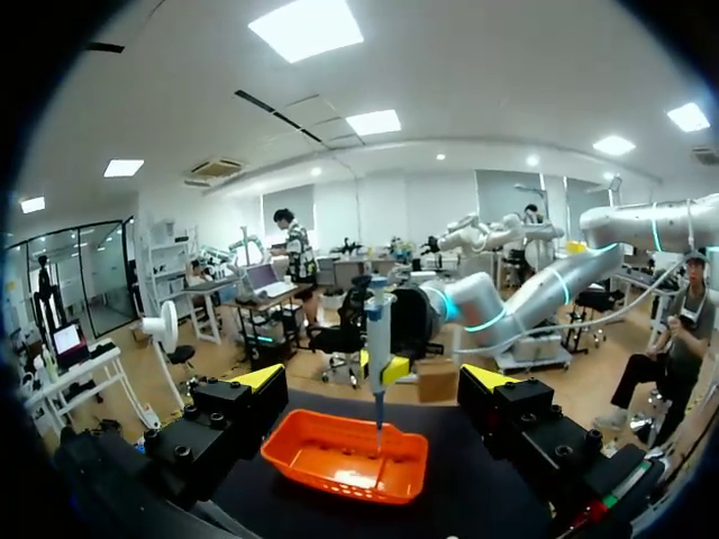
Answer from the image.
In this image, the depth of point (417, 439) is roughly 39 centimeters.
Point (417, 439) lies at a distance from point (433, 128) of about 345 centimeters.
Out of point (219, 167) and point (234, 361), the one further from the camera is point (219, 167).
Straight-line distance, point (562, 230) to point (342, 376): 229 centimeters.
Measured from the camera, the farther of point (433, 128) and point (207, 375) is point (433, 128).
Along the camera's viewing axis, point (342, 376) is 196 centimeters out.
